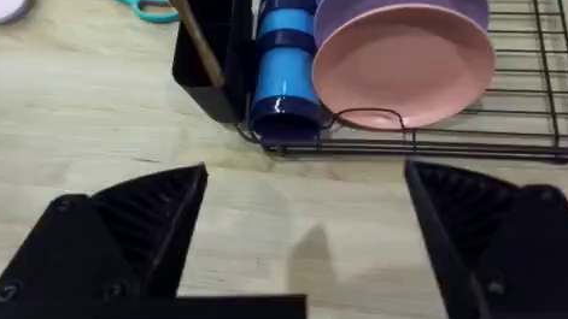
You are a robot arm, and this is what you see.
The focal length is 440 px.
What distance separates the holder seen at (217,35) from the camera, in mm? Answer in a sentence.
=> That's 484 mm.
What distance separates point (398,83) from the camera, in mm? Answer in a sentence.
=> That's 459 mm.
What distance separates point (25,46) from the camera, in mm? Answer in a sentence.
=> That's 595 mm.
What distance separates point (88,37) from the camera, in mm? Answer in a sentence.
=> That's 591 mm.
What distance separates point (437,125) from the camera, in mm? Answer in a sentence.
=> That's 518 mm.
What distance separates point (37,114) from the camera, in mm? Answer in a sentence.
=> That's 563 mm.
